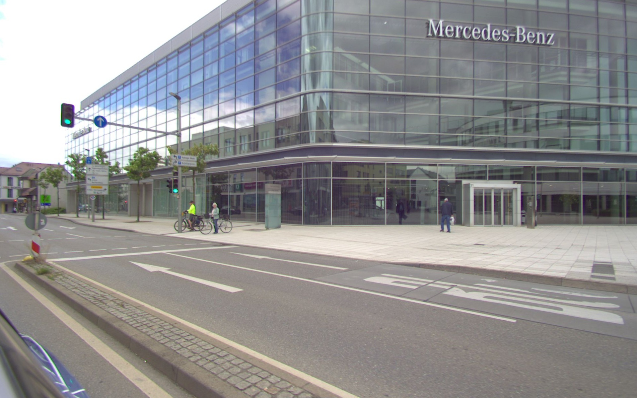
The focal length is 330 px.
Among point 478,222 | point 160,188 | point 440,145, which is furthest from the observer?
point 160,188

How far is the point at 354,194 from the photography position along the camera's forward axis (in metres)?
78.7

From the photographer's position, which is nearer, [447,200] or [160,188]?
[447,200]

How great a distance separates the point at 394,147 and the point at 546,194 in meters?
37.3

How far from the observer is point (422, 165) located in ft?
76.7

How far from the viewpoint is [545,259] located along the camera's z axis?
375 inches

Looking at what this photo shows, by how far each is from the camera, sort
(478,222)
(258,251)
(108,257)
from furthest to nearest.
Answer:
(478,222), (258,251), (108,257)

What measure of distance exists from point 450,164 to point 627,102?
13935 mm

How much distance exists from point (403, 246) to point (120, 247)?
1086 cm

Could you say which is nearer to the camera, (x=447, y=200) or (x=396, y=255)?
(x=396, y=255)

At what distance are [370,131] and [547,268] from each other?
14.8 m

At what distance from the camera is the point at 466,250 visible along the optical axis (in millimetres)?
12081

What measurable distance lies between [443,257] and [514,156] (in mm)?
16897

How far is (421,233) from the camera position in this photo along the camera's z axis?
18.0 metres

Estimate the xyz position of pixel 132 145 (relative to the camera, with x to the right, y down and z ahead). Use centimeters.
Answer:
(-2166, -610, 3955)

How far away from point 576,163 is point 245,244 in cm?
2203

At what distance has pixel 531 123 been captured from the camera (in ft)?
169

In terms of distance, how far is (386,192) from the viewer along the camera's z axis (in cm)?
2165

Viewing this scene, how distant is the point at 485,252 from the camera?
1131cm

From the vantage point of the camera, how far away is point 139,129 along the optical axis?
58.0 ft

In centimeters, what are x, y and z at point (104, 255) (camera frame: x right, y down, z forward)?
(-647, 173, 1023)

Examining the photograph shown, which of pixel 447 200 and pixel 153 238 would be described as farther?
pixel 447 200

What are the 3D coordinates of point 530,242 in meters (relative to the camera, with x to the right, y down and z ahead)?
(9.62, 1.93, 14.73)
